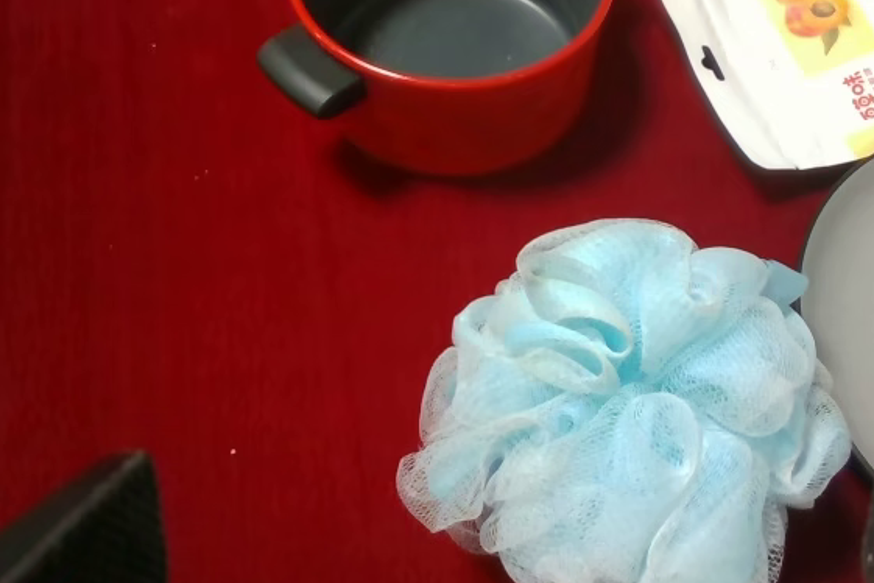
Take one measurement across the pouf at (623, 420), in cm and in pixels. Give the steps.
True size ≈ 12.6 cm
Edges: (440, 356), (824, 490)
Size in pixels = √((824 − 440)² + (490 − 356)²) = 407 px
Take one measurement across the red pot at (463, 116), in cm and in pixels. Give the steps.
True size ≈ 14.1 cm
Edges: (274, 35), (600, 35)
Size in pixels = 600 − 274 = 326 px
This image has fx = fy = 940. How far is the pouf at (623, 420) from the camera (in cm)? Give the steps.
Distance = focal length × true size / size in pixels = 940 × 12.6 / 407 = 29.1 cm
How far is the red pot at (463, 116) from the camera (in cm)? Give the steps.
Distance = focal length × true size / size in pixels = 940 × 14.1 / 326 = 40.7 cm
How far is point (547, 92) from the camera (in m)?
0.41
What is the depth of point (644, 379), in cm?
28.8
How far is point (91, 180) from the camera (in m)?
0.45
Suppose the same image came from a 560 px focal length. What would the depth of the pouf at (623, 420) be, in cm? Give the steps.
Distance = focal length × true size / size in pixels = 560 × 12.6 / 407 = 17.3 cm
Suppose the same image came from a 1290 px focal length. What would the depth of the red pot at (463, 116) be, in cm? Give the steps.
Distance = focal length × true size / size in pixels = 1290 × 14.1 / 326 = 55.8 cm
